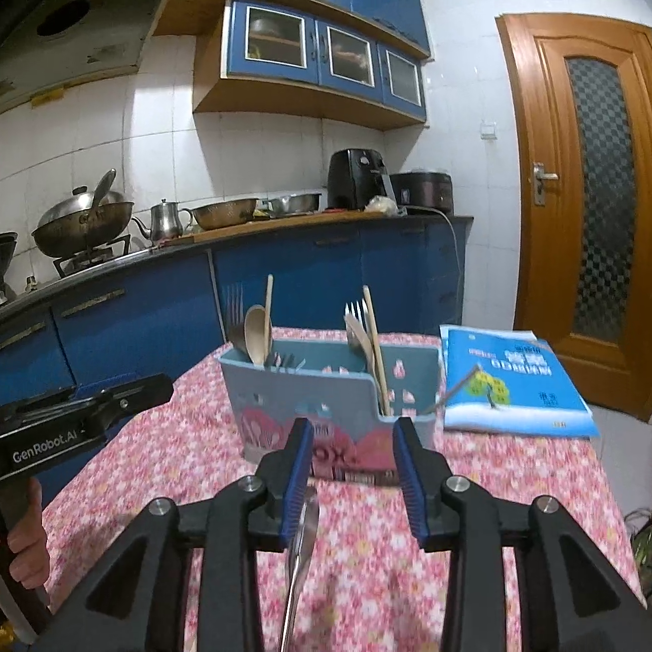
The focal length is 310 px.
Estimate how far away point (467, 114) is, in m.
1.113
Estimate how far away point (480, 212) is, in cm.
131.2
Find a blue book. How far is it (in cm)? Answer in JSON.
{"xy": [521, 390], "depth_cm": 35.6}
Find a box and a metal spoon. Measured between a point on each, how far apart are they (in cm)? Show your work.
Box: at (337, 399), depth ≈ 22.6 cm
Metal spoon: at (301, 548), depth ≈ 19.4 cm
Offset across the image ≈ 11.6 cm
Depth offset = 22.6 − 19.4 = 3.2 cm
Distance = √(offset across the image² + depth offset²) = √(11.6² + 3.2²) = 12.0 cm
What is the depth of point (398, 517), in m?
0.220
